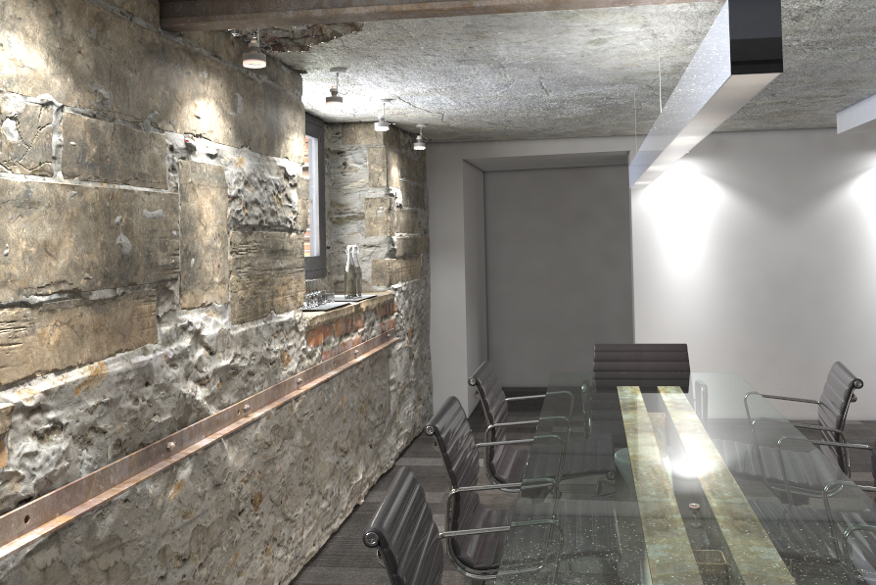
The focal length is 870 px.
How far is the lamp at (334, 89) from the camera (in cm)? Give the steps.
Endpoints: (338, 66), (333, 107)
Real size ≈ 17.8 cm
Size in pixels = √((338 − 333)² + (107 − 66)²) = 41 px
Distance from the camera = focal length × real size / size in pixels = 870 × 17.8 / 41 = 377.7 cm
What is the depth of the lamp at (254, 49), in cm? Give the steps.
Endpoints: (256, 29), (256, 69)
Real size ≈ 13.3 cm
Size in pixels = 69 − 29 = 40 px
Distance from the camera = focal length × real size / size in pixels = 870 × 13.3 / 40 = 289.3 cm
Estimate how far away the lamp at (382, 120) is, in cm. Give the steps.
Endpoints: (384, 98), (381, 132)
Real size ≈ 18.2 cm
Size in pixels = √((384 − 381)² + (132 − 98)²) = 34 px
Distance from the camera = focal length × real size / size in pixels = 870 × 18.2 / 34 = 465.7 cm
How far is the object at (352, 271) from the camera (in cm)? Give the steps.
Endpoints: (353, 245), (353, 297)
Real size ≈ 29.2 cm
Size in pixels = 297 − 245 = 52 px
Distance from the camera = focal length × real size / size in pixels = 870 × 29.2 / 52 = 488.5 cm
